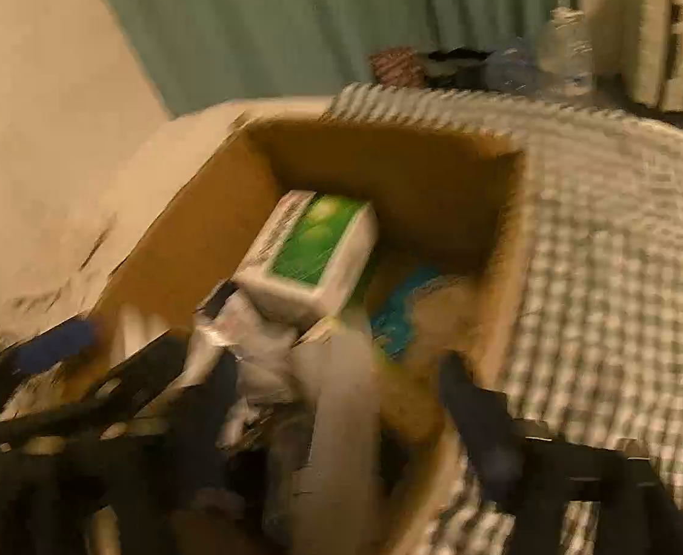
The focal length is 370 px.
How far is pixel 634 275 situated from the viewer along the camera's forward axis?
0.830 feet

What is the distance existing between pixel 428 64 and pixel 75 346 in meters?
1.869

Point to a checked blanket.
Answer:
(663, 311)

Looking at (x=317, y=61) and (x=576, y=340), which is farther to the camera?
(x=317, y=61)

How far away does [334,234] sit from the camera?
0.267 m

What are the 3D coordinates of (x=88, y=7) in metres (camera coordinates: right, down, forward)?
(-0.451, -0.466, 0.410)

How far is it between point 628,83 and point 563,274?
5.441 feet

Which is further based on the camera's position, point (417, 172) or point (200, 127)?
point (200, 127)

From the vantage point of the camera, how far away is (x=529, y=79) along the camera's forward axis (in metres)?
1.197

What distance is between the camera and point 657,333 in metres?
0.221

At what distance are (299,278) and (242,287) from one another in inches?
1.90

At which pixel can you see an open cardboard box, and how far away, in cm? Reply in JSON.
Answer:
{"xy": [402, 147], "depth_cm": 23.7}

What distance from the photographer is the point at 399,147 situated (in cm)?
23.8

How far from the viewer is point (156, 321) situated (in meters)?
0.262

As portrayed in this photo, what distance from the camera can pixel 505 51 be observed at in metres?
1.277

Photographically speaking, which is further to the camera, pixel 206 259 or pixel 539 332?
pixel 206 259

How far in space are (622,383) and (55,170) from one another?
78.3 centimetres

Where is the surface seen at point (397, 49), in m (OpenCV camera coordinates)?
(0.266, -1.065, 1.504)

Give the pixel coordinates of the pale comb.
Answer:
(336,463)

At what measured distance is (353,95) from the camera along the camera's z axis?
0.481 m
